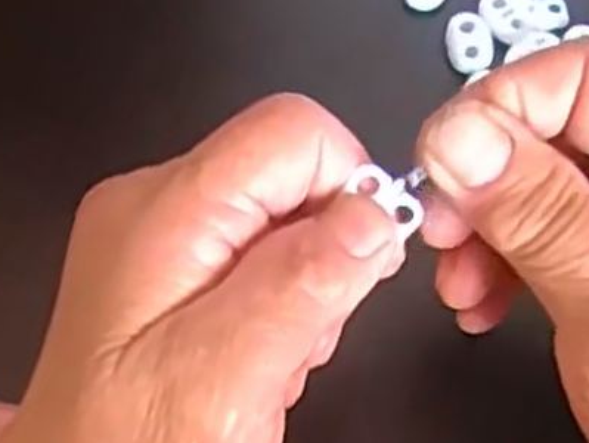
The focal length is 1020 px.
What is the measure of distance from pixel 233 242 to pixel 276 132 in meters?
0.025

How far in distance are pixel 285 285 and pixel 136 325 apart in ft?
0.095

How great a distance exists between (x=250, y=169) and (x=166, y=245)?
0.95 inches

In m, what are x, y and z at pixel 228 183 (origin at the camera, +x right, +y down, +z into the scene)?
(-0.013, -0.007, 0.202)

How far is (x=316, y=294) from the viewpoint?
0.199 metres

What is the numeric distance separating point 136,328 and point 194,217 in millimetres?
24

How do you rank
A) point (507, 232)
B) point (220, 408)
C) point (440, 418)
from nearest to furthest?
1. point (220, 408)
2. point (507, 232)
3. point (440, 418)

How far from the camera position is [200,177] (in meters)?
0.202

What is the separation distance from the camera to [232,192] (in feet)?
0.662

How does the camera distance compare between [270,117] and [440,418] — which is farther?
[440,418]

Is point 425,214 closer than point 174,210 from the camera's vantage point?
No

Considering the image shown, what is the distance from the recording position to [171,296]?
19.4 centimetres

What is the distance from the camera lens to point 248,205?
205 mm

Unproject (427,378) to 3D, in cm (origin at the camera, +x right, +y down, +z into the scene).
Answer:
(5.3, 6.3, 40.4)

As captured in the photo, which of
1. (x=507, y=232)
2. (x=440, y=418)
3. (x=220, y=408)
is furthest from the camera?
(x=440, y=418)

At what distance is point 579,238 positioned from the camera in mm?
199

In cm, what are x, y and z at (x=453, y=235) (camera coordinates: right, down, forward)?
(3.6, 0.3, 22.5)

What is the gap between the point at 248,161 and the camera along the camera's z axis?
0.205 m

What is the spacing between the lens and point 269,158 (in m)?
0.206

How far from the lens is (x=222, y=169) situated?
203 mm

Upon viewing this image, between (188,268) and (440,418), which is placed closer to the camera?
(188,268)

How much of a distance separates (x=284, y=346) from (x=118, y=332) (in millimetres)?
31
